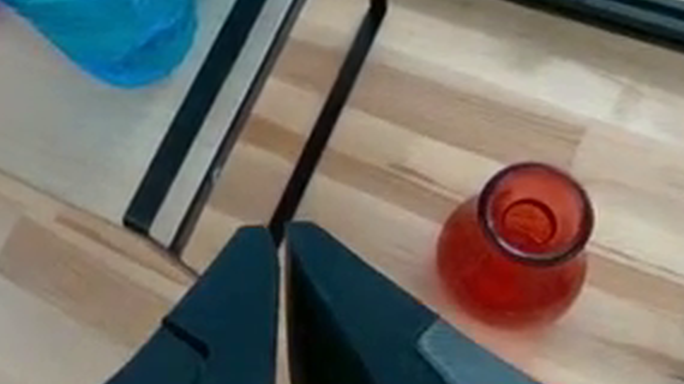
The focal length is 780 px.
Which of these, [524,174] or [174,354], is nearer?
[174,354]

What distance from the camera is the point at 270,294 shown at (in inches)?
3.24

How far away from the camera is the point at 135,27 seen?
0.858 feet

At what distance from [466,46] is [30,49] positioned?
0.833ft

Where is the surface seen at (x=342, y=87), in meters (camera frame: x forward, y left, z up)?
(0.463, 0.001, 0.062)

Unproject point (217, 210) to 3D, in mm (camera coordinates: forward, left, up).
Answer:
(446, 73, -10)

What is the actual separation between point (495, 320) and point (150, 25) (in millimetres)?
241

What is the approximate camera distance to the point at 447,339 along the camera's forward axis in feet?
0.247

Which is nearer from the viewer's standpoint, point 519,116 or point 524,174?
point 524,174

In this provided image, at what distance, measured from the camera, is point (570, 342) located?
1.360ft

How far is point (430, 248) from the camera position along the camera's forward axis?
43.3cm

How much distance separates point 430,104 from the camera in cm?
45.7

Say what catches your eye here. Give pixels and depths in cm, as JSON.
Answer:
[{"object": "red vase", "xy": [519, 238], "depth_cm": 34.6}]

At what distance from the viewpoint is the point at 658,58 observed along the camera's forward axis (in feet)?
1.497

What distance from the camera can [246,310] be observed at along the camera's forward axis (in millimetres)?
77

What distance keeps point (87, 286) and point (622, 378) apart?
0.918 feet

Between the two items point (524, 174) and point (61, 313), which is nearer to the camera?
point (524, 174)

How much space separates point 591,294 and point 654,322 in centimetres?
3.0
